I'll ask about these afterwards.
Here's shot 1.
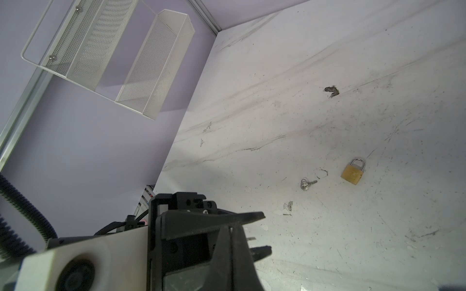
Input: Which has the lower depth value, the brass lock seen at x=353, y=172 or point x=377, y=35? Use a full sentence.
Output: Measured from the camera, the closer of the brass lock seen at x=353, y=172 and point x=377, y=35 is the brass lock seen at x=353, y=172.
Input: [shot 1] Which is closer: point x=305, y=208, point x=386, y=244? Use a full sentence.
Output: The nearer to the camera, of point x=305, y=208 and point x=386, y=244, is point x=386, y=244.
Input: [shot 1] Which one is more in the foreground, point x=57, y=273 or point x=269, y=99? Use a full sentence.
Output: Looking at point x=57, y=273 and point x=269, y=99, what sits nearer the lens is point x=57, y=273.
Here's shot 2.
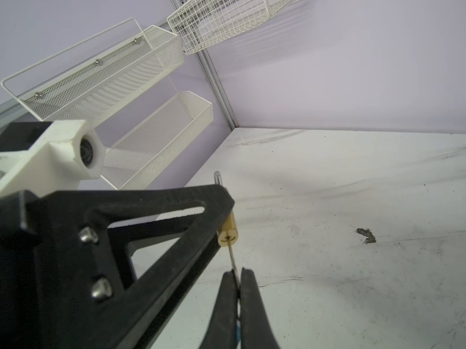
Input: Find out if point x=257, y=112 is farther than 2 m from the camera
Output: No
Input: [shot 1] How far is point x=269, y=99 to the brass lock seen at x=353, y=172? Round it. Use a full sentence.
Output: A string stretched from point x=269, y=99 to the brass lock seen at x=353, y=172 would measure 0.25 m.
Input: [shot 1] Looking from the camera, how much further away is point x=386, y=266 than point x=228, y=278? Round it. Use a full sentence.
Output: From the camera, point x=386, y=266 is more distant than point x=228, y=278 by 0.17 m.
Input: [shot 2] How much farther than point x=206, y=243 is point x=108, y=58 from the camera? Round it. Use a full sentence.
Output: Point x=108, y=58 sits deeper in the scene than point x=206, y=243, by 0.39 m.
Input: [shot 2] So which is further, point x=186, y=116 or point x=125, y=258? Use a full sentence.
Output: Checking point x=186, y=116 against point x=125, y=258, the farther from the camera turns out to be point x=186, y=116.
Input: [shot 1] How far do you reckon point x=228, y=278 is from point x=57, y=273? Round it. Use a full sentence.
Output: Going straight from point x=228, y=278 to point x=57, y=273 covers 0.09 m.
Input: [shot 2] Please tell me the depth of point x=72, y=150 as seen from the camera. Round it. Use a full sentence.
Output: The estimated depth of point x=72, y=150 from the camera is 0.12 m.
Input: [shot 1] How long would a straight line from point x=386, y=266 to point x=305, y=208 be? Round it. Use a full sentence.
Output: The Euclidean distance from point x=386, y=266 to point x=305, y=208 measures 0.12 m.
